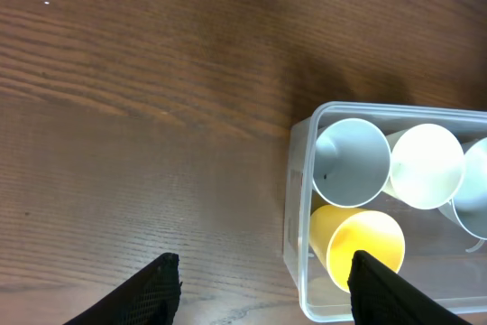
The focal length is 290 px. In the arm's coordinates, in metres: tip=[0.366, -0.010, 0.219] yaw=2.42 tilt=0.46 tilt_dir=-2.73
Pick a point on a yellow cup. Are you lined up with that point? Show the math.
Yellow cup: pixel (349, 238)
Going straight down, the gripper lands at: (214, 185)
Offset right in the image: about 0.146 m
Offset up in the image: about -0.059 m
Image right, in the arm's axes = (cos(yaw), sin(yaw)) = (cos(2.42), sin(2.42)) = (-0.751, 0.661)
Image up, in the arm's axes = (-sin(yaw), cos(yaw)) = (-0.661, -0.751)
Move = offset right * image right + offset up * image up = 0.146 * (-0.751, 0.661) + (-0.059) * (-0.661, -0.751) = (-0.071, 0.141) m
Target = tip + move = (0.366, -0.010) + (-0.071, 0.141) = (0.295, 0.131) m
Length of the move = sqrt((-0.071)^2 + 0.141^2) = 0.158 m
Lined up (within 0.02 m)? 0.158 >= 0.02, so no
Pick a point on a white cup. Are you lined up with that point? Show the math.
White cup: pixel (353, 149)
Going straight down, the gripper lands at: (214, 185)
Offset right in the image: about 0.139 m
Offset up in the image: about 0.040 m
Image right, in the arm's axes = (cos(yaw), sin(yaw)) = (cos(2.42), sin(2.42)) = (-0.751, 0.661)
Image up, in the arm's axes = (-sin(yaw), cos(yaw)) = (-0.661, -0.751)
Move = offset right * image right + offset up * image up = 0.139 * (-0.751, 0.661) + 0.040 * (-0.661, -0.751) = (-0.131, 0.062) m
Target = tip + move = (0.366, -0.010) + (-0.131, 0.062) = (0.235, 0.052) m
Length of the move = sqrt((-0.131)^2 + 0.062^2) = 0.145 m
Lined up (within 0.02 m)? 0.145 >= 0.02, so no
